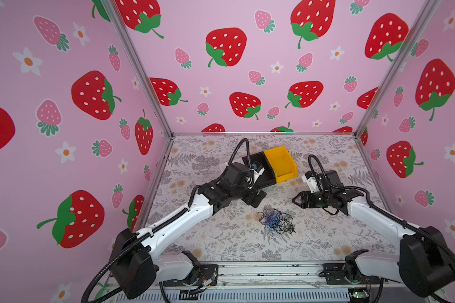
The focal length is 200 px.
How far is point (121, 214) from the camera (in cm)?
83.2
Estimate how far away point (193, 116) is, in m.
1.170
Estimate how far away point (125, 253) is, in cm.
38.8
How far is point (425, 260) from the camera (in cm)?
41.6
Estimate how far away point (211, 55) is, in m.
0.905
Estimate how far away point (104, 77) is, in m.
0.731
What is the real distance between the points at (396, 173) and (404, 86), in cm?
40.3
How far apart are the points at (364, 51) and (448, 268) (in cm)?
85.7
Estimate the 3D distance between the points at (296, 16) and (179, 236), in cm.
88.4
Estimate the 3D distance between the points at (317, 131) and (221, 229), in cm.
82.6
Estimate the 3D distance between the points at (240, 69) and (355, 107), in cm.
68.1
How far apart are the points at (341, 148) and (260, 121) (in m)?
0.510
